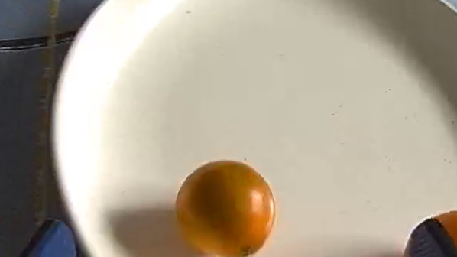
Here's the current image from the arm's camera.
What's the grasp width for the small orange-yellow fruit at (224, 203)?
3.6cm

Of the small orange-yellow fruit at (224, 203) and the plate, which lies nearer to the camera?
The small orange-yellow fruit

